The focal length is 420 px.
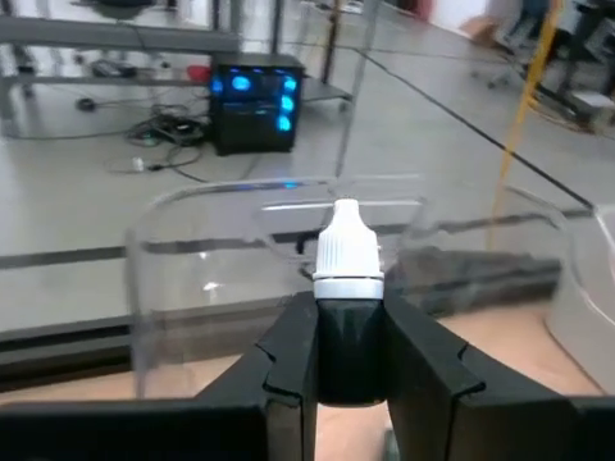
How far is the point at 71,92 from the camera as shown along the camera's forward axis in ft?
8.706

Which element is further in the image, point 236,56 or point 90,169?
point 236,56

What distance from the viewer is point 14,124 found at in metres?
2.189

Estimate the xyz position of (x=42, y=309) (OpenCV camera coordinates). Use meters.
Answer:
(-0.801, 0.238, 1.239)

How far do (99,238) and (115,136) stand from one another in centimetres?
92.0

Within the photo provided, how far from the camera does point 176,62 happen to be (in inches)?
105.10

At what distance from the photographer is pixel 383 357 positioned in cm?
9.1

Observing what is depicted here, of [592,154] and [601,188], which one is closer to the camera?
[601,188]

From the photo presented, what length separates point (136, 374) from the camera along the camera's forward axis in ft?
0.654

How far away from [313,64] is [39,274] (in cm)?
268.4

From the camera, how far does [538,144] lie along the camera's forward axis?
116.50 inches

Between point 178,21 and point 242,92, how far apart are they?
0.921 m

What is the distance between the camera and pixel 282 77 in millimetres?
2212

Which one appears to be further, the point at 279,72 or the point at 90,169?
the point at 279,72

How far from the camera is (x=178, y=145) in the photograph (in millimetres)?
2247

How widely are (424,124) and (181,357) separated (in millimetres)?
3001

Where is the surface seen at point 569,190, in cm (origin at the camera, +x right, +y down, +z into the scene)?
(152.9, -23.6, 241.4)

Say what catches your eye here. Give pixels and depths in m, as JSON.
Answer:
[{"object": "small dark bottle", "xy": [349, 307], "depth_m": 0.094}]
